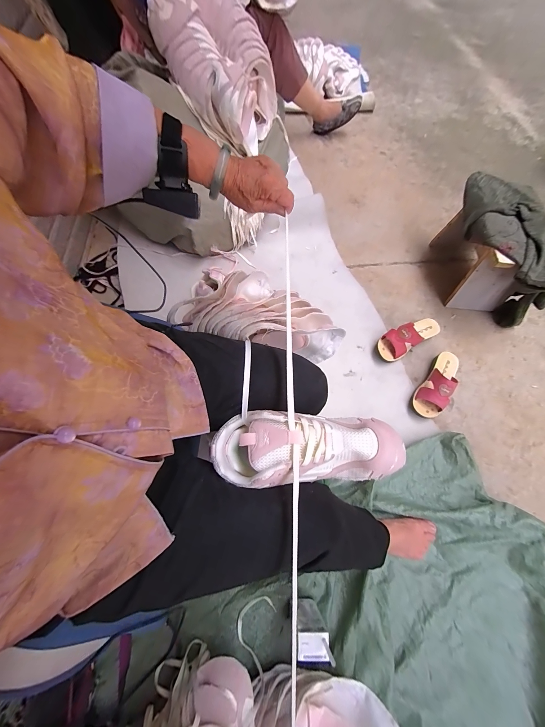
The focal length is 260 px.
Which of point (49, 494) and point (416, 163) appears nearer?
point (49, 494)

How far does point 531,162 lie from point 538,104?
0.493 m

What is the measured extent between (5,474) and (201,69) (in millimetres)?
1036

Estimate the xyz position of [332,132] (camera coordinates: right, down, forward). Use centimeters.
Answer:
(28.7, -110.6, 123.1)

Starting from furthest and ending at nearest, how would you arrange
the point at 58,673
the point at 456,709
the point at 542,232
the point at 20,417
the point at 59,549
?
the point at 542,232 > the point at 456,709 > the point at 58,673 > the point at 59,549 > the point at 20,417

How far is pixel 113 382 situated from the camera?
204 millimetres

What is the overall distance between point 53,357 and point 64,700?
0.798m

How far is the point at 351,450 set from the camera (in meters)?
0.334

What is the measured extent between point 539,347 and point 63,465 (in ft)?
3.972

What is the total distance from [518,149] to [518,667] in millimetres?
1953

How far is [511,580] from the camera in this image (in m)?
0.594

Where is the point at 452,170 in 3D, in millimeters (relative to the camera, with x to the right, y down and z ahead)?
(828, -888, 1184)

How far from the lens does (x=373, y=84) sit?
1457 mm

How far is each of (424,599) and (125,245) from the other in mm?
1373

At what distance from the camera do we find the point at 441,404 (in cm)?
69.6

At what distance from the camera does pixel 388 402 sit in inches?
29.05

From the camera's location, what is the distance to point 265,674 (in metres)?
0.500

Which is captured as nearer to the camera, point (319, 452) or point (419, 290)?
point (319, 452)

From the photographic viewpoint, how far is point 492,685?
0.525m

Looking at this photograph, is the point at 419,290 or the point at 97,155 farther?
the point at 419,290

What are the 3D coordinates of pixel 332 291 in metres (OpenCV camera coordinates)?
(0.212, -0.256, 0.909)

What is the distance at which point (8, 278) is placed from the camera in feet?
0.546

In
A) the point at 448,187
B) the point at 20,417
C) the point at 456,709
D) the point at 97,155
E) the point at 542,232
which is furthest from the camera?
the point at 448,187
